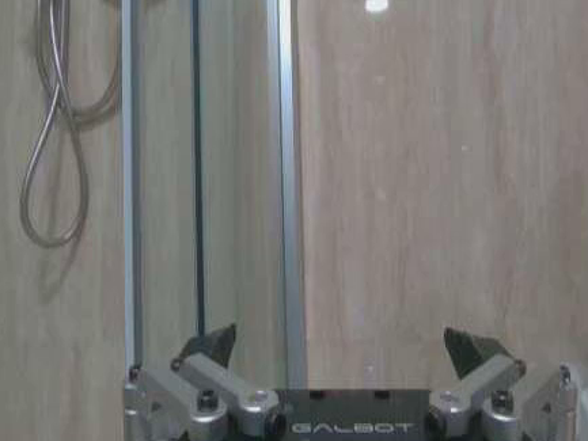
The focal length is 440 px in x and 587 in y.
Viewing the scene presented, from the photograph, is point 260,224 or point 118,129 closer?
point 260,224

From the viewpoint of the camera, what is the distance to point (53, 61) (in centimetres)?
90.3

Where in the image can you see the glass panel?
[207,102]

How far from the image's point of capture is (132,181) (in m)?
0.40

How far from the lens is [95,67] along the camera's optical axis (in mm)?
905

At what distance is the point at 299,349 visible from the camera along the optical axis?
83.8 centimetres

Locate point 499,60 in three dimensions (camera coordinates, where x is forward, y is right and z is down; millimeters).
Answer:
(769, 371, -218)

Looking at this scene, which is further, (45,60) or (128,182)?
(45,60)

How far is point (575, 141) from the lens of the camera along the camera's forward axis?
0.74m

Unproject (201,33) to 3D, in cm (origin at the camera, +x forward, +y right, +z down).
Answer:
(45.9, -9.6, -14.6)

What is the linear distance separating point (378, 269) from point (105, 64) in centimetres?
62.1

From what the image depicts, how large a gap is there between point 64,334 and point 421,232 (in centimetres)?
72.4

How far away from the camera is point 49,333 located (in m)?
0.93

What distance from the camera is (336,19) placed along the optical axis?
86.4 centimetres

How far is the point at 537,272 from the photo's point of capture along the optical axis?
75.5 cm

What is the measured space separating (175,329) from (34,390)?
25.64 inches

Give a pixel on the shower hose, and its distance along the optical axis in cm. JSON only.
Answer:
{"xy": [52, 102], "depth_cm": 87.1}

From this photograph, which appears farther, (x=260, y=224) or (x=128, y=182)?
(x=260, y=224)

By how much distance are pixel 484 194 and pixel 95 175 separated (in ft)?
2.48
